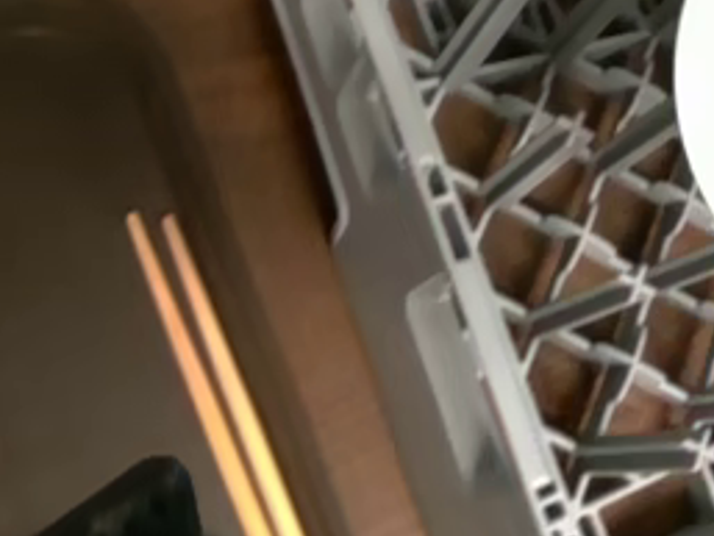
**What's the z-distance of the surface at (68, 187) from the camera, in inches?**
approx. 13.1 in

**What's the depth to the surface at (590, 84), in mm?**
approx. 377 mm

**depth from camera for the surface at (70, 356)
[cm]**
approx. 32.2 cm

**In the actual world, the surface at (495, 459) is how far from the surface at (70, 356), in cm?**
approx. 14.9 cm

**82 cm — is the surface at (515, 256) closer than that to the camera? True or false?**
true

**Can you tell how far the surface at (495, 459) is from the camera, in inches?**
approx. 10.4 in

